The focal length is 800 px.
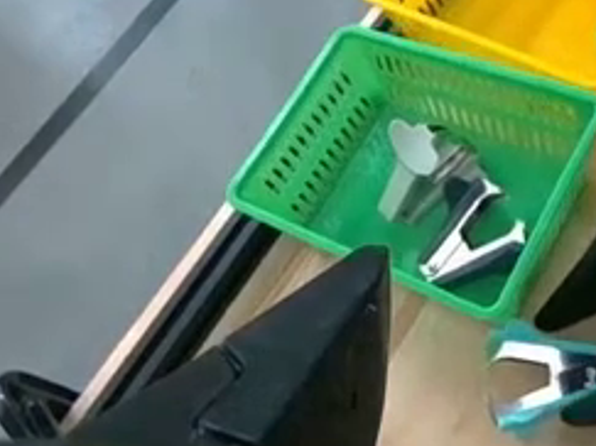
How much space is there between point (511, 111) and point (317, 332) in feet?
1.048

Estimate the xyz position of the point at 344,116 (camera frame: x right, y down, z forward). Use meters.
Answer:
(0.026, -0.058, 0.431)

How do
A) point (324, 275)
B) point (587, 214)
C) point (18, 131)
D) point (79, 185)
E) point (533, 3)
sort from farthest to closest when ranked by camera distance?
point (18, 131) → point (79, 185) → point (533, 3) → point (587, 214) → point (324, 275)

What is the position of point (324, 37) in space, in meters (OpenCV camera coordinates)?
(0.061, -0.395, 1.695)

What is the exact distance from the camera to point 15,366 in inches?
64.45

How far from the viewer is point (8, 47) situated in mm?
2134

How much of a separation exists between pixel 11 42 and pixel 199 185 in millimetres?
800

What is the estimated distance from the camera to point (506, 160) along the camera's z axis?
0.396 m

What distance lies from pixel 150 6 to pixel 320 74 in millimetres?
1667

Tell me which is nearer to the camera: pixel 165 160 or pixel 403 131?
pixel 403 131

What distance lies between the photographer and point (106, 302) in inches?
63.60

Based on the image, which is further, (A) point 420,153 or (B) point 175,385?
(A) point 420,153

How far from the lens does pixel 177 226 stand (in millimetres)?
1625

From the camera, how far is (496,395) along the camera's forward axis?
1.156ft

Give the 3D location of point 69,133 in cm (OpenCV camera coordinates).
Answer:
(-48.8, -20.2, 188.3)

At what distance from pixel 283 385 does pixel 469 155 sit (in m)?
0.333

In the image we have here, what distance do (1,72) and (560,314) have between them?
1975 millimetres

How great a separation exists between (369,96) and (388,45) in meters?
0.041

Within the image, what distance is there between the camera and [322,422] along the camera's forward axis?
0.077m

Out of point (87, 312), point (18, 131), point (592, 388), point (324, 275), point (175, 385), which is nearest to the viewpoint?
point (175, 385)

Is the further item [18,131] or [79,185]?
[18,131]

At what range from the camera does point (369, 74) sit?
1.403ft

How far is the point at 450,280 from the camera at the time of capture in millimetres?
371
